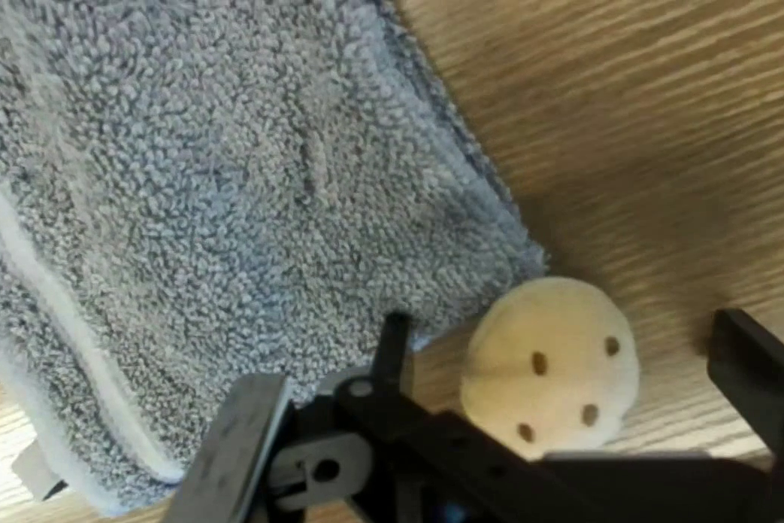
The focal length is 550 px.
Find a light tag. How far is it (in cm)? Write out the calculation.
Location: (38, 471)
Opposite edges: (21, 451), (52, 496)
Span in the image = sqrt((52 - 21)^2 + (496 - 451)^2) = 55 px
Actual span ≈ 2.0 cm
Depth = focal length * actual span / span in the image = 550 * 2.0 / 55 = 20.0 cm
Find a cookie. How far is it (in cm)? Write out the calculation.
Location: (551, 362)
Opposite edges: (474, 331), (633, 406)
Span in the image = sqrt((633 - 474)^2 + (406 - 331)^2) = 176 px
Actual span ≈ 4.9 cm
Depth = focal length * actual span / span in the image = 550 * 4.9 / 176 = 15.3 cm
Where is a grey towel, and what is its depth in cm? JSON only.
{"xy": [216, 188], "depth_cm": 15.7}
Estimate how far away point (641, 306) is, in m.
0.16
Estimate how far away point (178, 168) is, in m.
0.16
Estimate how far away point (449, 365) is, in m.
0.18
